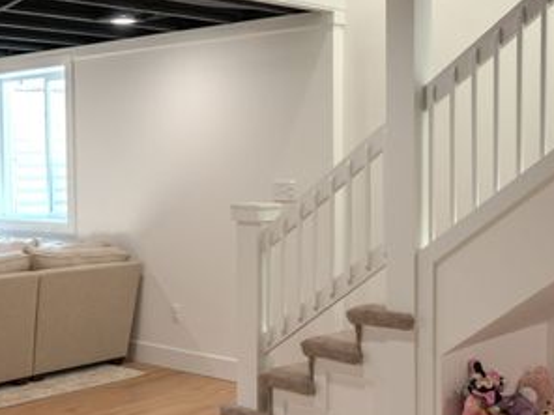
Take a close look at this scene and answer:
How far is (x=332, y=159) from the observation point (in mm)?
5649

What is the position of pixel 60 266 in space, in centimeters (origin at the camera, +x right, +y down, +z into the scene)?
(-141, 39, 596)

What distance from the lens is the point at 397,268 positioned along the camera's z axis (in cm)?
412

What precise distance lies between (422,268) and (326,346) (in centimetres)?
58

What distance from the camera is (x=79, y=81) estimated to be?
6944 millimetres

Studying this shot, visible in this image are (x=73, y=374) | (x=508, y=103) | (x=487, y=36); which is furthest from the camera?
(x=73, y=374)

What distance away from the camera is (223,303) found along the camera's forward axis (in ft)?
20.3

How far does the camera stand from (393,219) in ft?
13.5

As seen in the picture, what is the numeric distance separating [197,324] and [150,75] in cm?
178

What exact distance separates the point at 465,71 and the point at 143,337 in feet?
11.7

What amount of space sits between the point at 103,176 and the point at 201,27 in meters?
1.40

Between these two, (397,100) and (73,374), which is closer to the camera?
(397,100)

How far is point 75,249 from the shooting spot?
6181 millimetres

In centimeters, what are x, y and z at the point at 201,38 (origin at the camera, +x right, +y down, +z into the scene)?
(-51, -114, 623)

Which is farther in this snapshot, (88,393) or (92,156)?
(92,156)

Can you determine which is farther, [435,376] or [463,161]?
[463,161]

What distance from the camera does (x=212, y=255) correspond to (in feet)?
20.5

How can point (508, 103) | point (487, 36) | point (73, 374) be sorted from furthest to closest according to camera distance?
1. point (73, 374)
2. point (508, 103)
3. point (487, 36)

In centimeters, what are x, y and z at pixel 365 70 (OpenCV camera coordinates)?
(53, -83, 572)

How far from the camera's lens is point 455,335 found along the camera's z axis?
3979 millimetres

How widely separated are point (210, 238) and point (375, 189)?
122 centimetres

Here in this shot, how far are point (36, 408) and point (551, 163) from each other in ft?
10.7

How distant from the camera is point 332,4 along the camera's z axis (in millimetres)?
5549
